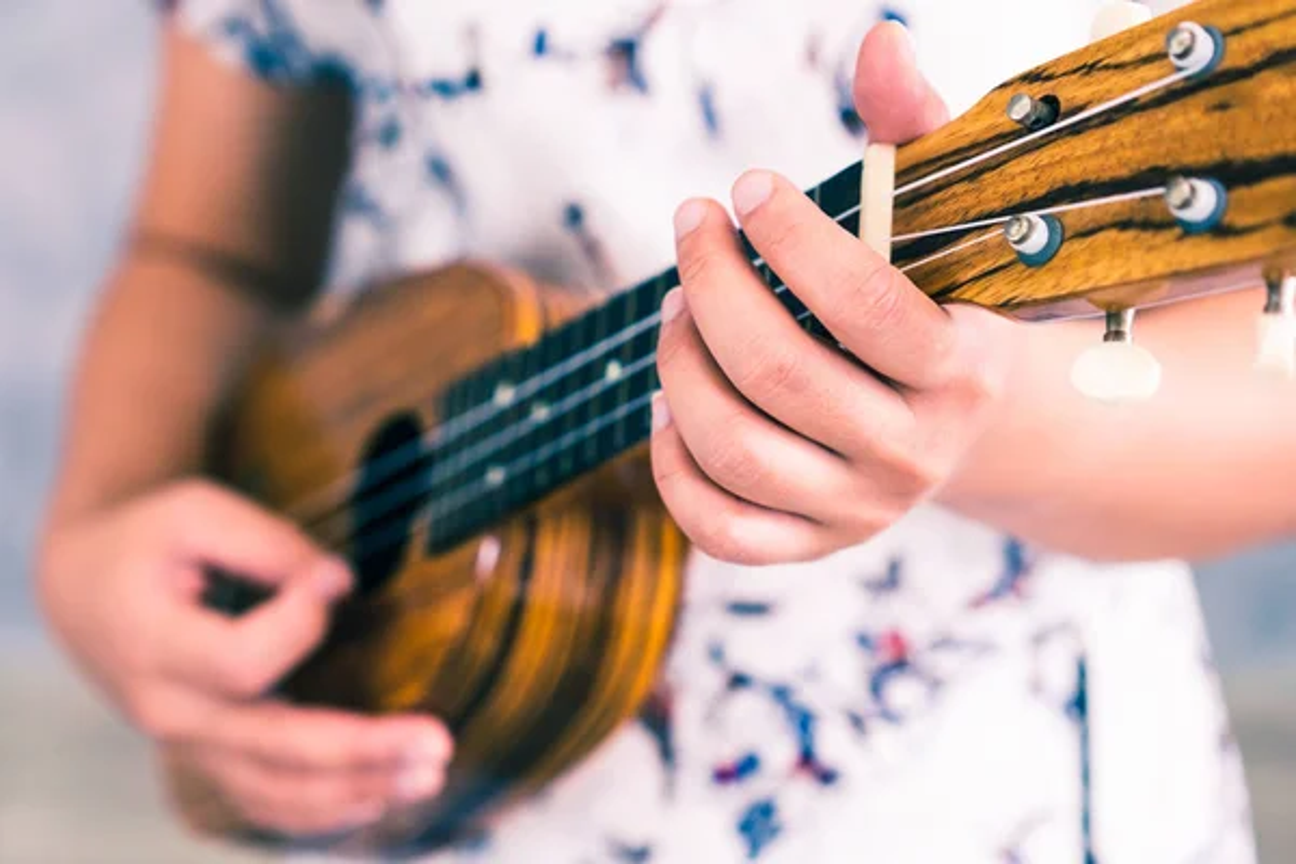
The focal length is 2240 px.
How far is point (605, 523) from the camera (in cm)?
78.1
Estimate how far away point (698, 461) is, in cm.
62.0
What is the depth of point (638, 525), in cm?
77.7
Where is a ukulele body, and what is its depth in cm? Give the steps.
Location: (484, 597)
Edge pixels: (355, 303), (558, 774)
Size in the image = √((558 - 355)² + (774 - 303)²) = 513 px
True size ≈ 18.6 cm
Distance = focal length · true size / size in the image = 2240 · 18.6 / 513 = 81.2 cm
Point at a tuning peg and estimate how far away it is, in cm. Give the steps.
Location: (1117, 366)
Edge pixels: (1111, 402), (1126, 309)
Size in the image = √((1126 - 1111)² + (402 - 309)²) = 94 px
True size ≈ 2.3 cm
Distance = focal length · true size / size in the image = 2240 · 2.3 / 94 = 54.8 cm
